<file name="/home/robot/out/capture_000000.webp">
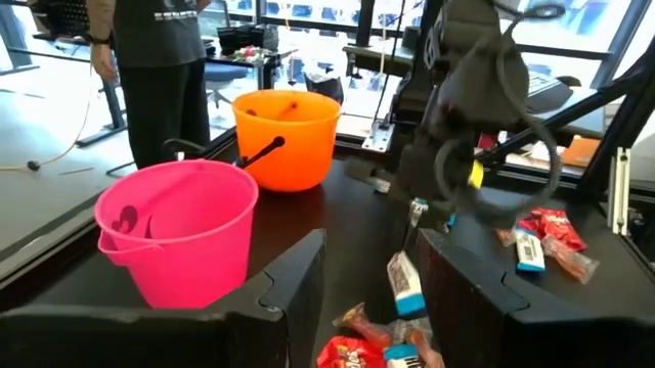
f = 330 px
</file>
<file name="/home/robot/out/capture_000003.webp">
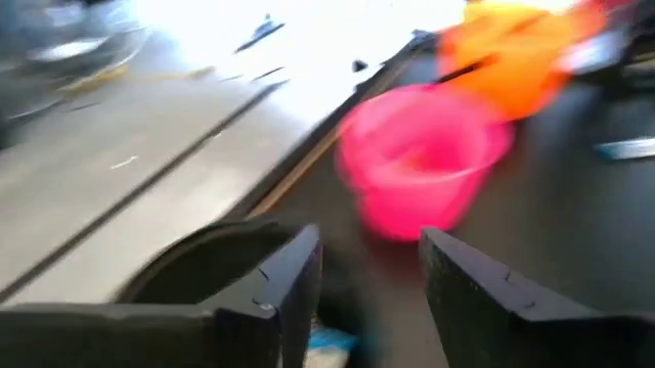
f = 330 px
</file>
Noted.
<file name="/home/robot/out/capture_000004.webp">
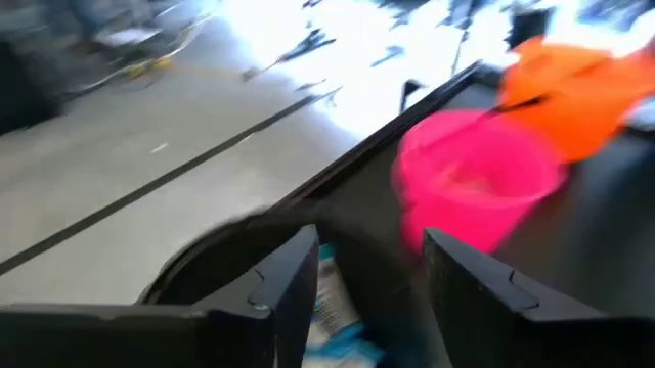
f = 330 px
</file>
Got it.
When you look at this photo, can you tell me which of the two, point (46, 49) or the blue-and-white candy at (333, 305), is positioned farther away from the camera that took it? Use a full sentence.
Of point (46, 49) and the blue-and-white candy at (333, 305), the one farther from the camera is point (46, 49).
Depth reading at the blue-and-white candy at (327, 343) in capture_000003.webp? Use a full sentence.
In camera coordinates, the blue-and-white candy at (327, 343) in capture_000003.webp has a depth of 291 mm.
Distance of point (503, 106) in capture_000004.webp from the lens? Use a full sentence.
From the lens, point (503, 106) in capture_000004.webp is about 491 mm away.
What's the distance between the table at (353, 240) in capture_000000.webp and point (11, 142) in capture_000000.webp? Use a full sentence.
Between the table at (353, 240) in capture_000000.webp and point (11, 142) in capture_000000.webp, the distance is 3073 mm.
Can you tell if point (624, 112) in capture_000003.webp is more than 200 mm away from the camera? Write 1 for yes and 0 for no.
1
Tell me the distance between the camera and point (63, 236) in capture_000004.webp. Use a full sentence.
The z-distance from the camera to point (63, 236) in capture_000004.webp is 1464 mm.
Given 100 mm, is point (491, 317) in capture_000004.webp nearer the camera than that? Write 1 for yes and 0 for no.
1
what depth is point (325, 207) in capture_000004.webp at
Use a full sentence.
Point (325, 207) in capture_000004.webp lies at roughly 432 mm from the camera.
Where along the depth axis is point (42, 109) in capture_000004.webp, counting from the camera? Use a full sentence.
Point (42, 109) in capture_000004.webp appears at a camera distance of 2142 mm.
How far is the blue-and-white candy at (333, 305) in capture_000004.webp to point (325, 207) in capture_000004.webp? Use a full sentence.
Measured in 3D, the distance from the blue-and-white candy at (333, 305) in capture_000004.webp to point (325, 207) in capture_000004.webp is 194 mm.
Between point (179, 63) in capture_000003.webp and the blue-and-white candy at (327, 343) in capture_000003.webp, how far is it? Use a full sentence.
The distance separating the blue-and-white candy at (327, 343) in capture_000003.webp and point (179, 63) in capture_000003.webp is roughly 2922 mm.
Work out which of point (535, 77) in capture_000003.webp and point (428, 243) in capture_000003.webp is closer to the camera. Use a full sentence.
Between point (535, 77) in capture_000003.webp and point (428, 243) in capture_000003.webp, the one that comes first in depth is point (428, 243) in capture_000003.webp.
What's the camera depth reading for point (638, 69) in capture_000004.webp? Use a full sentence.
Point (638, 69) in capture_000004.webp has a depth from the camera of 451 mm.
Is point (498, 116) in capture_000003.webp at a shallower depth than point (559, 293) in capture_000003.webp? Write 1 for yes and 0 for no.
0
